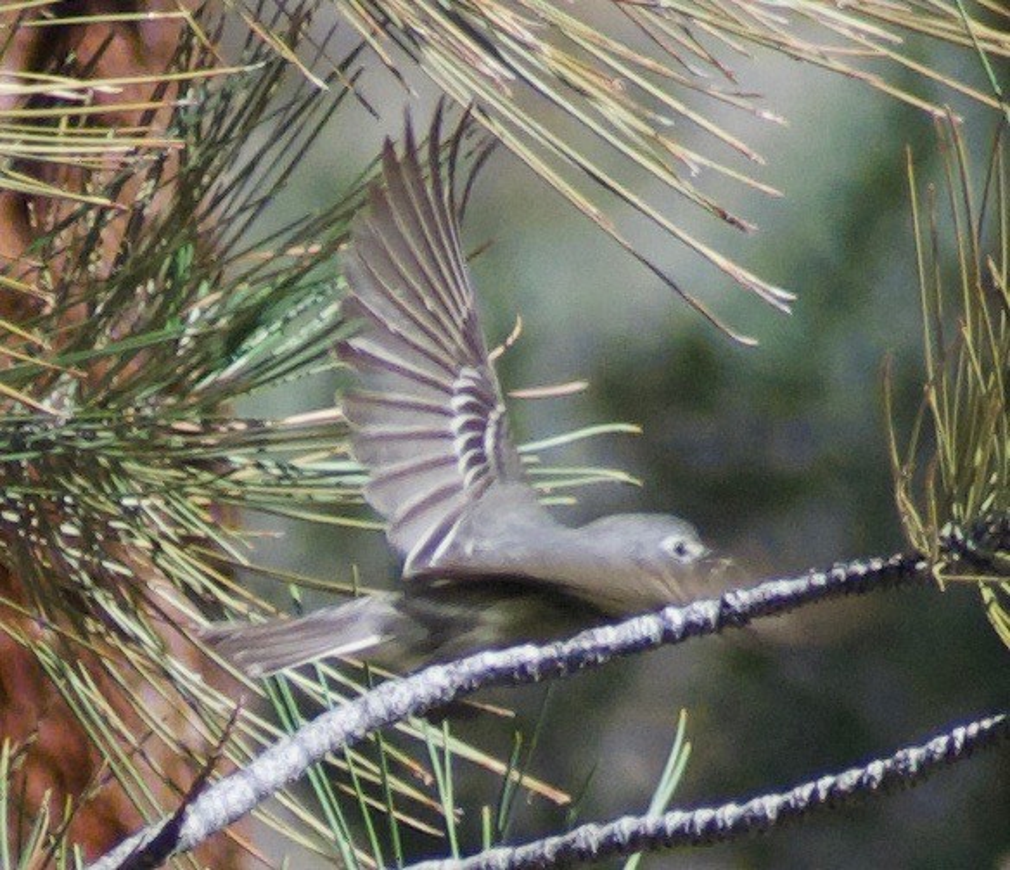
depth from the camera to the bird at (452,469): 67.5 cm
